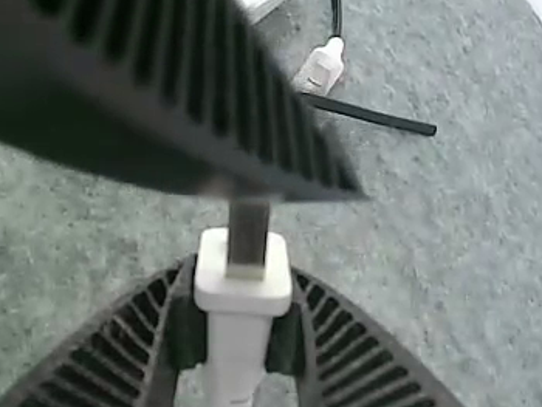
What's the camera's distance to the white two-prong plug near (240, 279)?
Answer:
109mm.
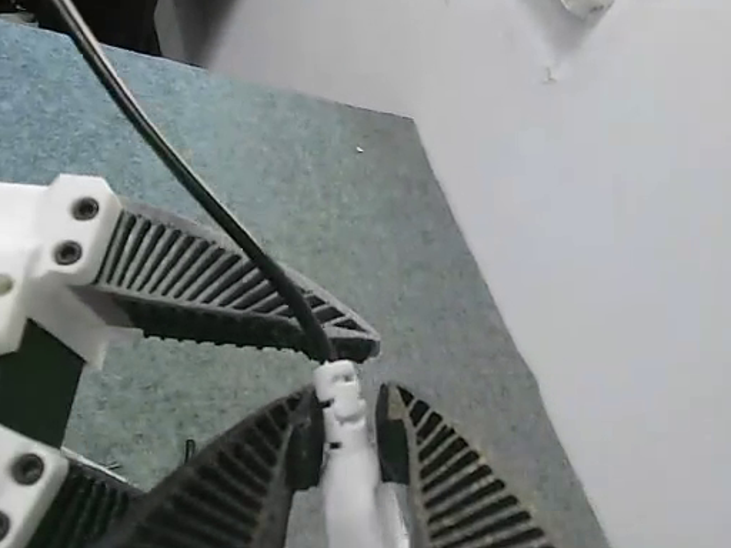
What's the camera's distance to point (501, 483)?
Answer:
102mm.
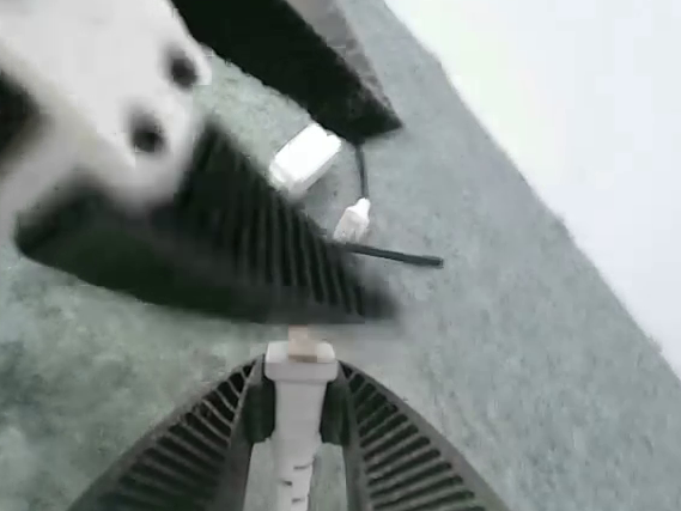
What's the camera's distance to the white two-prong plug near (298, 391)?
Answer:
109mm.
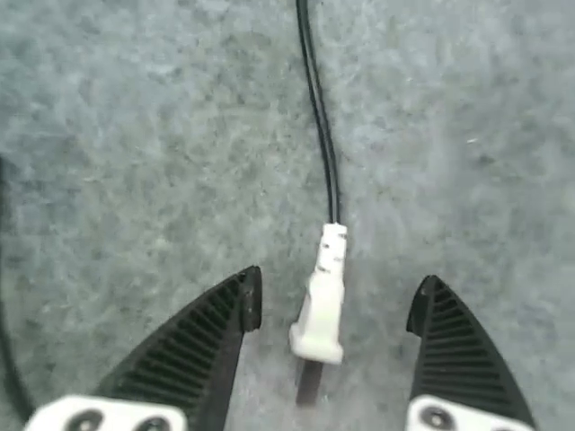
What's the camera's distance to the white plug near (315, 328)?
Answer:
120mm.
